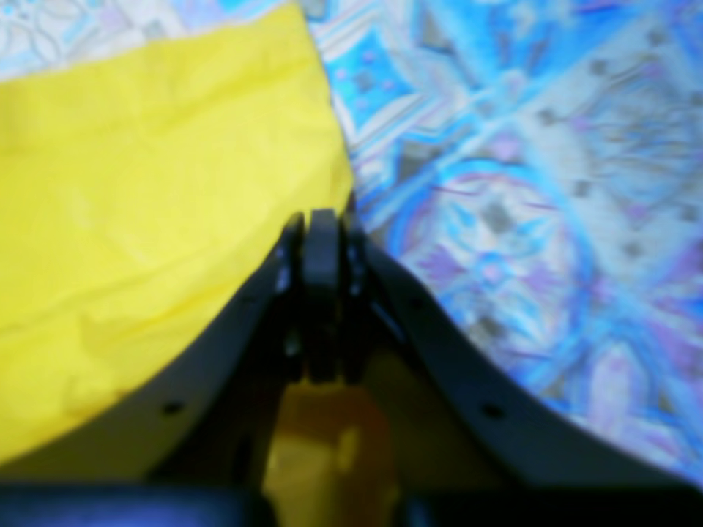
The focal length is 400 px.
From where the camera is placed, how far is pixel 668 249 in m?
0.18

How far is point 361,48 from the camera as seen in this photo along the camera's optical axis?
0.15m

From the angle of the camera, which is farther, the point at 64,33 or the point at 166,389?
the point at 64,33

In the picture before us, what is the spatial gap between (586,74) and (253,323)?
179 mm

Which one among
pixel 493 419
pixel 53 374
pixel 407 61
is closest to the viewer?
pixel 493 419

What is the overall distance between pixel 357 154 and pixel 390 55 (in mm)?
41

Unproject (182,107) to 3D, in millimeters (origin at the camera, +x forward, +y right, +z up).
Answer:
(135, -58, 54)

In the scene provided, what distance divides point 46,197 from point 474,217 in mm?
151

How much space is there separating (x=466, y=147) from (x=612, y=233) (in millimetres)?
74

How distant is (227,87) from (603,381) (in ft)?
0.61

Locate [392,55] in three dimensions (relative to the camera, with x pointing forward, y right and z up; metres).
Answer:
(0.155, 0.015, 0.080)

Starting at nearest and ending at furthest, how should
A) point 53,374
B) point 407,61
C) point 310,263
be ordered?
point 310,263, point 53,374, point 407,61

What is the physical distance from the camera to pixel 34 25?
0.12 m

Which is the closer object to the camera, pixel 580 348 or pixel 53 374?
pixel 53 374

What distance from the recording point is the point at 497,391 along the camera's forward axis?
0.06 metres

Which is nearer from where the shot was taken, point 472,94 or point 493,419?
point 493,419

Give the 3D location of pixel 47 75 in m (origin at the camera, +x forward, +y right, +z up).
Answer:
(0.125, -0.099, 0.062)

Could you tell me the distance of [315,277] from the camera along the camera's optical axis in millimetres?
89

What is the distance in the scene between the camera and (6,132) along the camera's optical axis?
121 millimetres

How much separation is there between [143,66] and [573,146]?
16.8cm

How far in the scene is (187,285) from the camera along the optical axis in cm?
13.2

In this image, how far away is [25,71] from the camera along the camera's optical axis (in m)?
0.12

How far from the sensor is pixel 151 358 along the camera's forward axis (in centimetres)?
12.8
